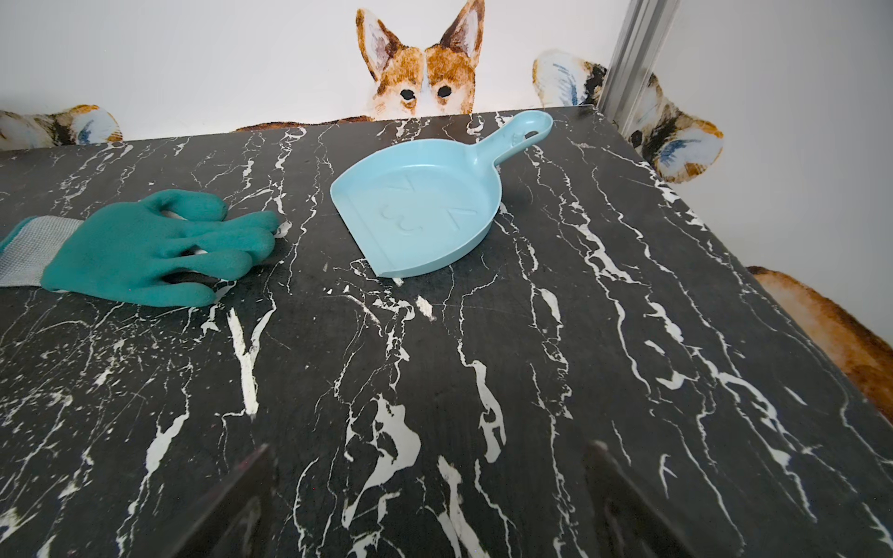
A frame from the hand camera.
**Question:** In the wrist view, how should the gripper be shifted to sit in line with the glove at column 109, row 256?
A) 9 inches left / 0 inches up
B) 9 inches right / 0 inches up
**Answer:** A

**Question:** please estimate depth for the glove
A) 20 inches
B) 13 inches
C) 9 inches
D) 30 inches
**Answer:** C

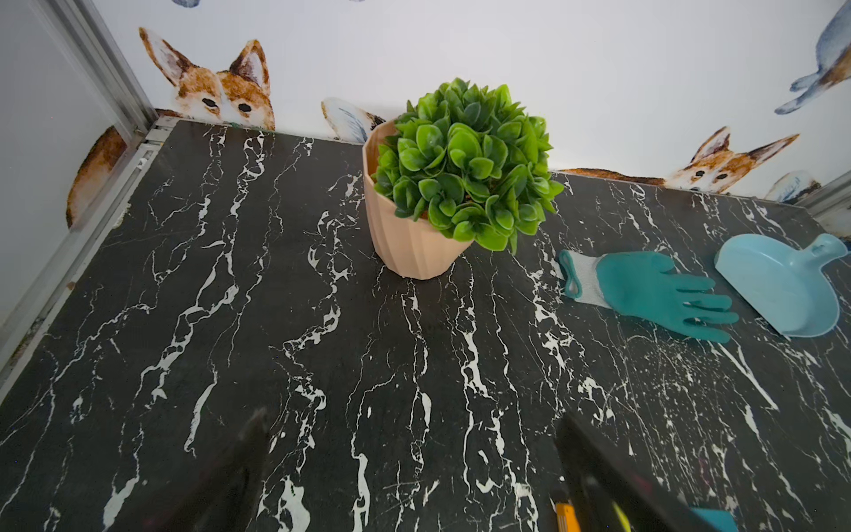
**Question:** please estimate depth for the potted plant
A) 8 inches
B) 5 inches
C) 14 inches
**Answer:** A

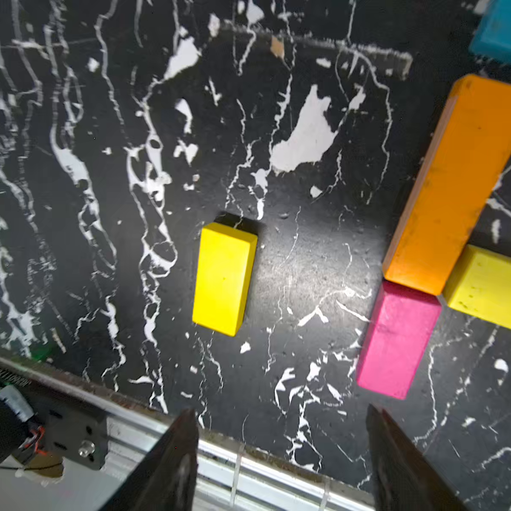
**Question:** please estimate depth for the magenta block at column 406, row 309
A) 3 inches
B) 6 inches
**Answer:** B

